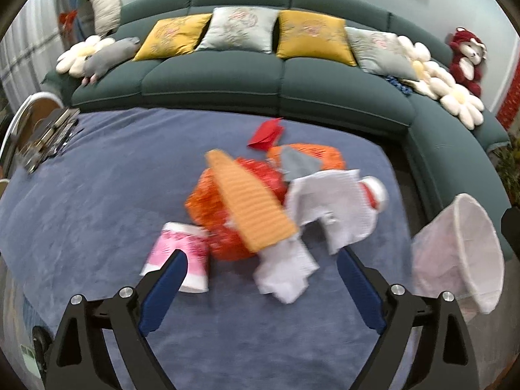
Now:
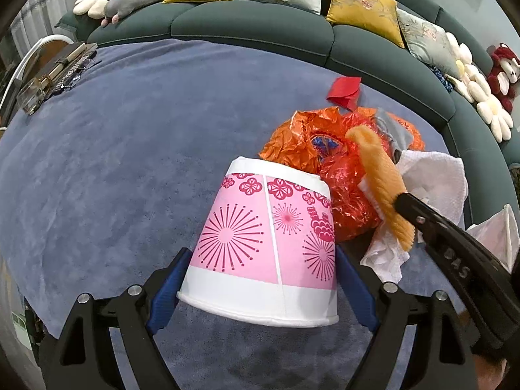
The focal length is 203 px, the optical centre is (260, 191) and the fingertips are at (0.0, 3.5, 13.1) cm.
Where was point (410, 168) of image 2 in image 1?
[298, 191]
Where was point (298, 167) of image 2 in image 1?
[207, 210]
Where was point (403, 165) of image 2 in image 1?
[291, 190]
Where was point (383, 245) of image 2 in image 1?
[268, 260]
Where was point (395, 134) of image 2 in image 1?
[299, 164]
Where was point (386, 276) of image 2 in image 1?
[279, 287]
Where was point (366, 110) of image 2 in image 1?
[276, 149]
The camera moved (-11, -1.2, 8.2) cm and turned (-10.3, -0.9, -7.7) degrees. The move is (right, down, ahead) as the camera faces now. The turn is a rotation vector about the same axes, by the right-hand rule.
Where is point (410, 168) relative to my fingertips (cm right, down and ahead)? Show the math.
Match in image 1: (298, 191)
Lens distortion: too large to triangulate
Estimated depth ≈ 18.0 cm
Right of the camera ≈ 16.8 cm
Down from the camera ≈ -2.6 cm
From the fingertips = (right, down, depth) - fingertips = (16.8, -2.6, 18.0) - (0.0, 3.5, 13.1) = (16.8, -6.1, 4.9) cm
Would closing now pinch that exact spot? no
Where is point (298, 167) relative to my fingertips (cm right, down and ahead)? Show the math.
Match in image 1: (207, 210)
Lens distortion: small
Corrected for the turn = (207, 210) rotated by (10.3, 0.9, 7.7) degrees = (211, 166)
Parallax in x = 211 - 298 = -87 px
Pixels from centre = 211 - 260 = -49 px
Depth = (focal length × move right - pixels from centre × move ahead) / parallax = (203 × (-11) - (-49) × 8.2) / (-87) = (-2233 - (-401.8)) / (-87) = -1831.2 / (-87) = 21.0 cm
Right of the camera = (x - centre x) × depth / focal length = (298 - 260) × 21.0 / 203 = 3.9 cm
Down from the camera = (y - centre y) × depth / focal length = (167 - 191) × 21.0 / 203 = -2.5 cm
From the fingertips = (right, down, depth) - fingertips = (3.9, -2.5, 21.0) - (0.0, 3.5, 13.1) = (3.9, -6.0, 7.9) cm
Would closing now pinch that exact spot? no
